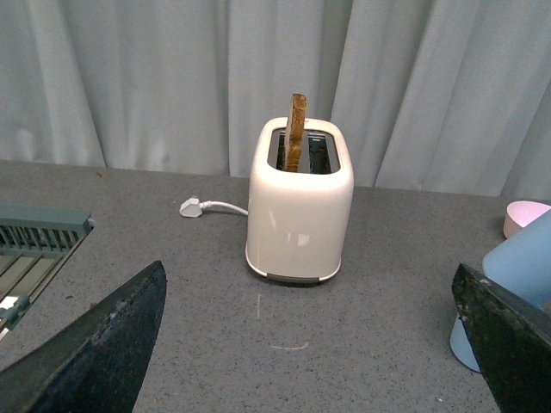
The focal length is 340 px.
white plug (x, y): 191,207
the surface at 202,305 depth (from camera): 17.5 inches
